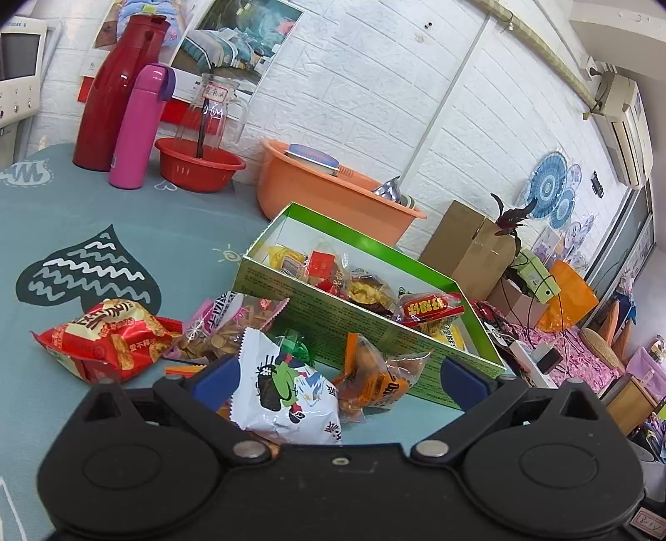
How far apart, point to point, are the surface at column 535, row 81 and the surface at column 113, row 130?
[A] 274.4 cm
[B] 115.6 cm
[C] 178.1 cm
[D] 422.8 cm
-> [B] 115.6 cm
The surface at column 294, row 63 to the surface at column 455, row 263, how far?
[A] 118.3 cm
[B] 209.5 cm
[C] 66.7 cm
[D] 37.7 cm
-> [C] 66.7 cm
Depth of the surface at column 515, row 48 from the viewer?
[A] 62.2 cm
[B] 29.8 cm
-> [A] 62.2 cm
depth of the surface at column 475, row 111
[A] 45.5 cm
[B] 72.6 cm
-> [B] 72.6 cm
